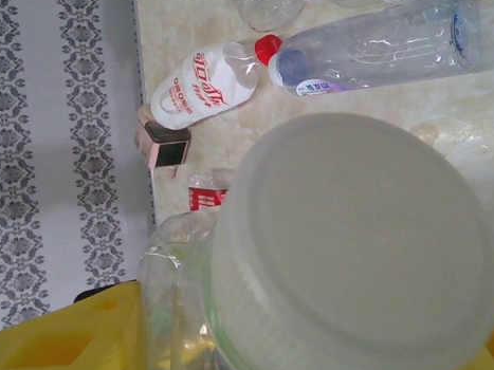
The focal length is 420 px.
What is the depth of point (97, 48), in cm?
76.5
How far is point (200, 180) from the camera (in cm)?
58.9
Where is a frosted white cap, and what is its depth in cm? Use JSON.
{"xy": [358, 277], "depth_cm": 5.1}
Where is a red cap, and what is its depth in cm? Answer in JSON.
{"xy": [268, 44], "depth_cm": 41.5}
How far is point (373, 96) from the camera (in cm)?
34.8
